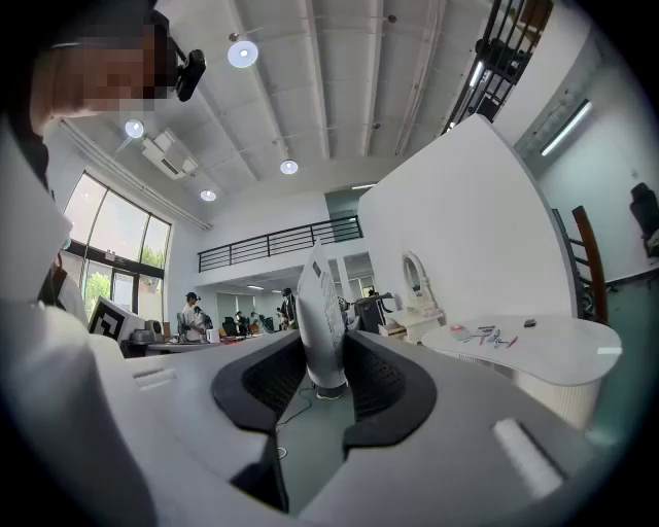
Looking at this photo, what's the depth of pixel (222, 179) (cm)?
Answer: 497.2cm
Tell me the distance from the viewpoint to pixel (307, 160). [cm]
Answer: 546.6cm
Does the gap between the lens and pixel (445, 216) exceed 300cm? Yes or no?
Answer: no
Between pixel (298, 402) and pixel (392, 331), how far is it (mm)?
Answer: 1470mm
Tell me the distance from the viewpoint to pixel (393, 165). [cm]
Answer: 546.5cm
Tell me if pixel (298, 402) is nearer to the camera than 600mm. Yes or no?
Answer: no
